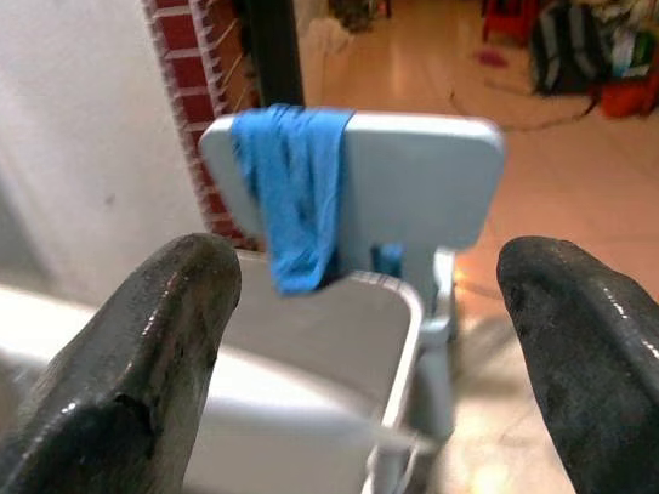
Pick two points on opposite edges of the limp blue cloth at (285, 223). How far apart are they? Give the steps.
Physical size ≈ 24.8 cm
Edge pixels: (281, 293), (292, 107)
Apparent size = √((292 - 281)² + (293 - 107)²) = 186 px
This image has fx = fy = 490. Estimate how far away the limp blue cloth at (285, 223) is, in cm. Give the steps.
Depth = focal length × physical size / apparent size = 490 × 24.8 / 186 = 65.3 cm
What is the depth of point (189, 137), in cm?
73.3
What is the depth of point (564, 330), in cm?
7.7
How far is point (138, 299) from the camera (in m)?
0.070
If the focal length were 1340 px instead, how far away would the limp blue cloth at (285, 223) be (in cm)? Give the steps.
Depth = focal length × physical size / apparent size = 1340 × 24.8 / 186 = 178.7 cm
